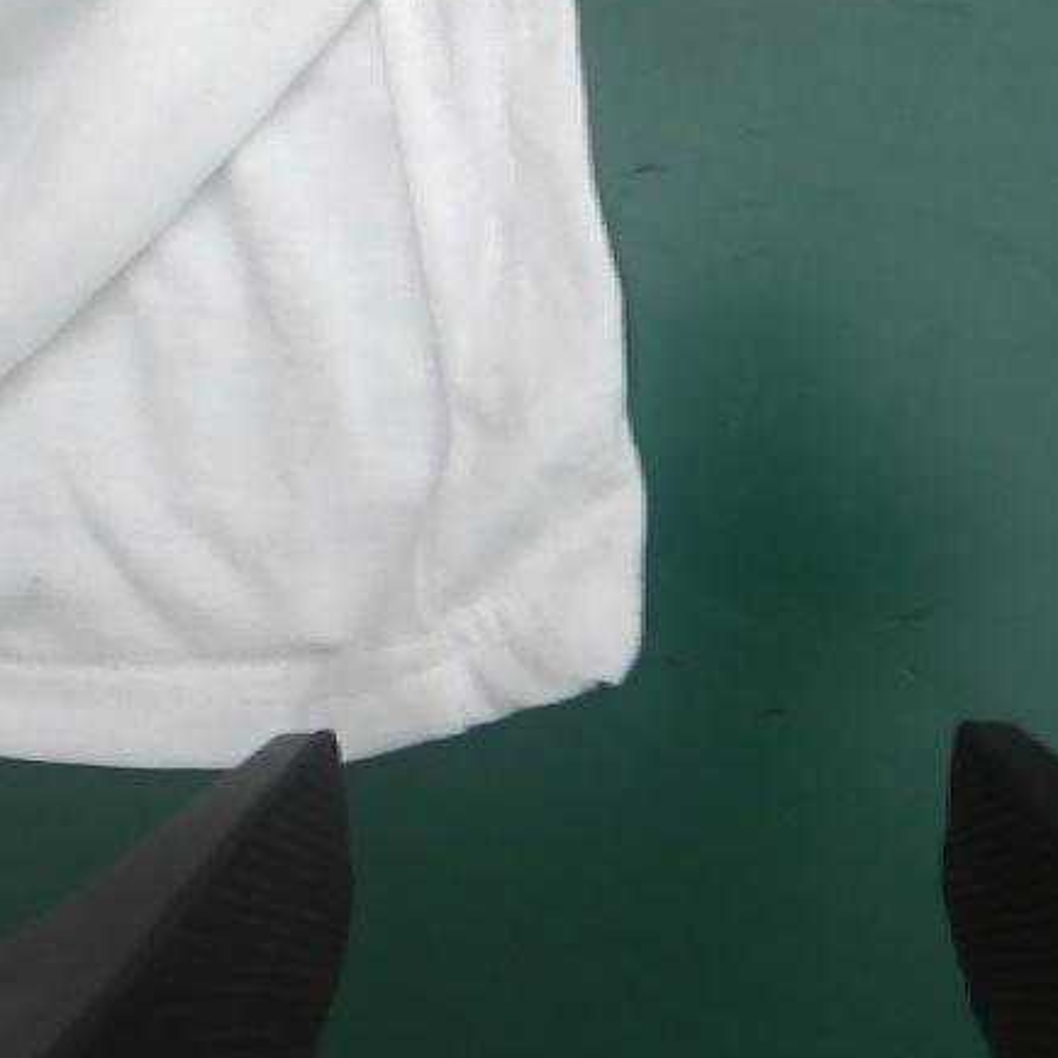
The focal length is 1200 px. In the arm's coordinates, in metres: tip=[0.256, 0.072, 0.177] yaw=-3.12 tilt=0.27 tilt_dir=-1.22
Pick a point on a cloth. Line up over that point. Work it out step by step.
Cloth: pixel (240, 444)
Spot straight below the gripper: (673, 617)
Error right in the picture ≈ -0.080 m
Error up in the picture ≈ 0.030 m
Picture right, in the arm's axes = (cos(yaw), sin(yaw)) = (cos(-3.12), sin(-3.12)) = (-1.000, -0.022)
Picture up, in the arm's axes = (-sin(yaw), cos(yaw)) = (0.022, -1.000)
Move = error right × picture right + error up × picture up = -0.080 × (-1.000, -0.022) + 0.030 × (0.022, -1.000) = (0.081, -0.028) m
Goal = tip + move = (0.256, 0.072) + (0.081, -0.028) = (0.337, 0.044) m
Length of the move = √(0.081² + (-0.028)²) = 0.086 m
Already lined up (within 0.02 m)? 0.086 ≥ 0.02, so no
